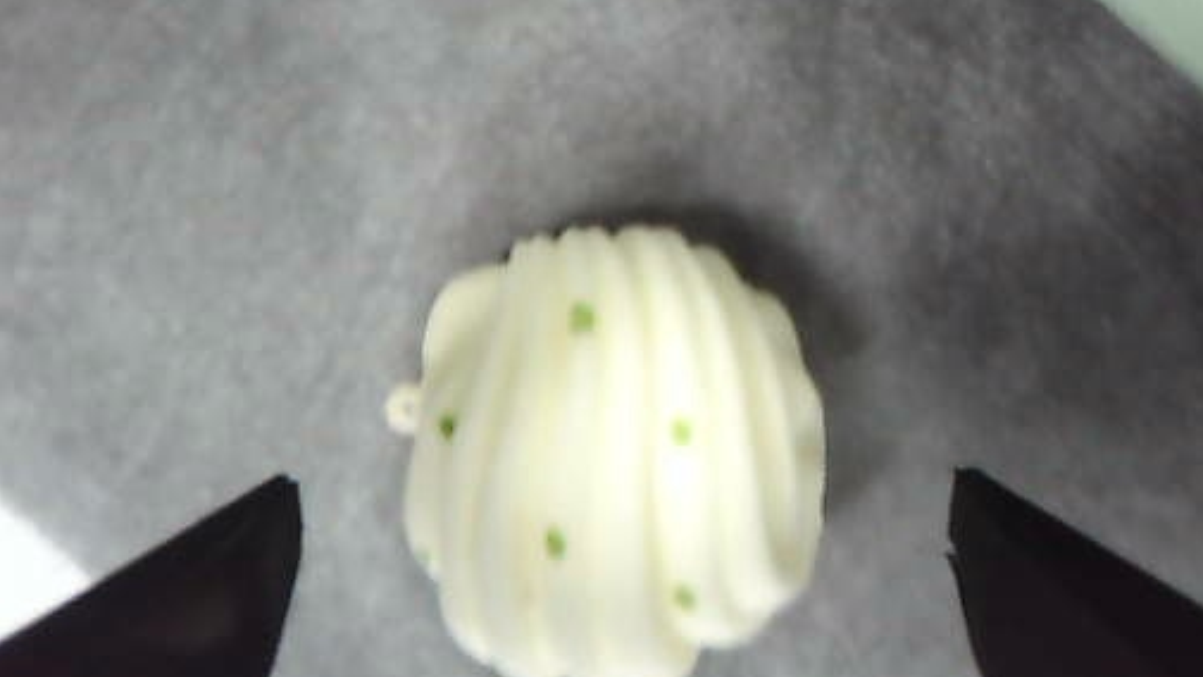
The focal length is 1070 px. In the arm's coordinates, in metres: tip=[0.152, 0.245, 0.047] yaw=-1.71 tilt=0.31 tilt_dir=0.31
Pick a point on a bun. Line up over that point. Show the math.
Bun: at (620, 482)
Where the gripper would land: (633, 510)
Gap right in the picture: about -0.002 m
Gap up in the picture: about 0.004 m
Picture right, in the arm's axes = (cos(yaw), sin(yaw)) = (cos(-1.71), sin(-1.71)) = (-0.139, -0.990)
Picture up, in the arm's axes = (-sin(yaw), cos(yaw)) = (0.990, -0.139)
Move = gap right * picture right + gap up * picture up = -0.002 * (-0.139, -0.990) + 0.004 * (0.990, -0.139) = (0.004, 0.001) m
Target = tip + move = (0.152, 0.245) + (0.004, 0.001) = (0.156, 0.246) m
Distance to move = sqrt(0.004^2 + 0.001^2) = 0.004 m
Lined up to begin with (within 0.02 m)? 0.004 < 0.02, so yes
